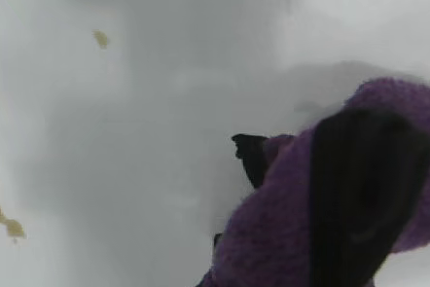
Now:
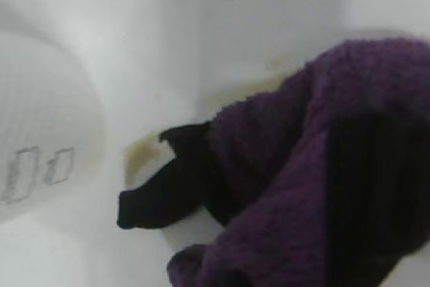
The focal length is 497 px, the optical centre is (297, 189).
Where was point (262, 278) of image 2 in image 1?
moved
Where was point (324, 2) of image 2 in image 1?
out of view
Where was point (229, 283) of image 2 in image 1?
moved
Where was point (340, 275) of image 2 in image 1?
moved
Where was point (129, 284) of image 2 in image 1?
out of view
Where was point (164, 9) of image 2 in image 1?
out of view
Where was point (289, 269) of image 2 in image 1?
moved
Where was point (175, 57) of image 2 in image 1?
out of view
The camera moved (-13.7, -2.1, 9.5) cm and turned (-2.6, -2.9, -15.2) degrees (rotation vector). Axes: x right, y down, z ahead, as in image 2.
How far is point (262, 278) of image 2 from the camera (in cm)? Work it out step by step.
Same point in image 1: it moved, so can't triangulate
Estimated depth ≈ 10.0 cm
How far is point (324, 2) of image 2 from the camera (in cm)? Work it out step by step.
Same point in image 1: out of view, so can't triangulate
Estimated depth ≈ 12.7 cm
